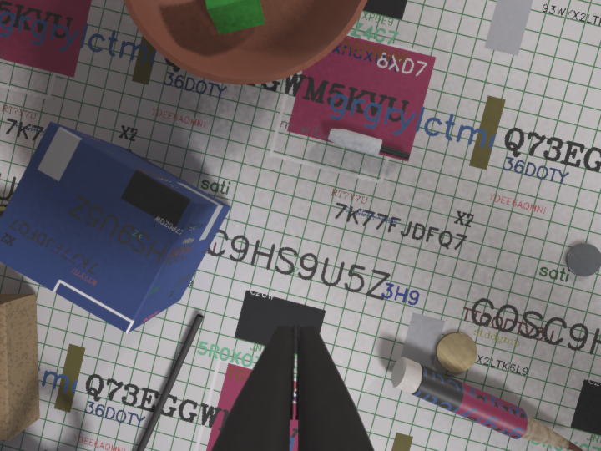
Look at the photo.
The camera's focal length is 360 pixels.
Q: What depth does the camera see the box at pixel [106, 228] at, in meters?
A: 0.16 m
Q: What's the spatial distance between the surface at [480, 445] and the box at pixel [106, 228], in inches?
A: 10 in
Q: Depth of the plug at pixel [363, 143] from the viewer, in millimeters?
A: 209 mm
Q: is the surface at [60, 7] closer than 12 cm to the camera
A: no
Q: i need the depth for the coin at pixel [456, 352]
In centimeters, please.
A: 22 cm
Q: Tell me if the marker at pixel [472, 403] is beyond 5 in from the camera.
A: yes
